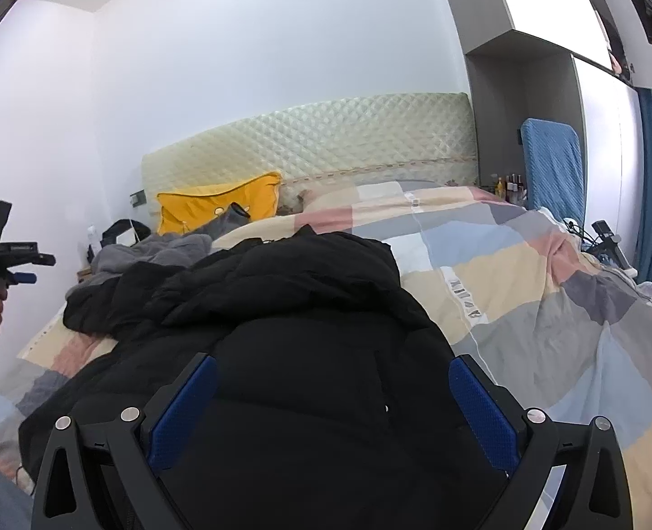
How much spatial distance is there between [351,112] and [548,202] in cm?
92.9

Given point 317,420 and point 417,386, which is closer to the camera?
point 317,420

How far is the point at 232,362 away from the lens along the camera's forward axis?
26.2 centimetres

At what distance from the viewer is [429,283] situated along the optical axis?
1.609ft

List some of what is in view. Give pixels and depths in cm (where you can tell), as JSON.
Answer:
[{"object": "yellow pillow", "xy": [215, 206], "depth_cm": 114.4}, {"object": "grey fleece garment", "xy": [170, 247]}, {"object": "quilted cream headboard", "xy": [310, 145], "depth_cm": 117.8}, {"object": "blue cushion", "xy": [553, 172], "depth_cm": 77.1}, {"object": "black padded jacket", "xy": [306, 335], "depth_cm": 31.2}]

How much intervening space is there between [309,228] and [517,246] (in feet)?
1.667

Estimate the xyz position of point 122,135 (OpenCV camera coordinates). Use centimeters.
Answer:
(-125.3, -80.9, 122.9)

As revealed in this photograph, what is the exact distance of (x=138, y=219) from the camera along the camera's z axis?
1.431 m

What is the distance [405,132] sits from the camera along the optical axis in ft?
3.726

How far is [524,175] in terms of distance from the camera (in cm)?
118.6

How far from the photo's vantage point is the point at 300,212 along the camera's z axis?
1280 mm

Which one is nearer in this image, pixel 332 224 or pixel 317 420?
pixel 317 420

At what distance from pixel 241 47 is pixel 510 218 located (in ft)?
4.795

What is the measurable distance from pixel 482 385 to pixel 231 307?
0.345 meters

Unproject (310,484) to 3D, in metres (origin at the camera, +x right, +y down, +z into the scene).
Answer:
(-0.011, 0.146, 0.142)

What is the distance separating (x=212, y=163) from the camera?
1.208 m

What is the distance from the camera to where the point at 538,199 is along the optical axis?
805 millimetres

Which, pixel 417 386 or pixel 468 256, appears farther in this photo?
pixel 468 256
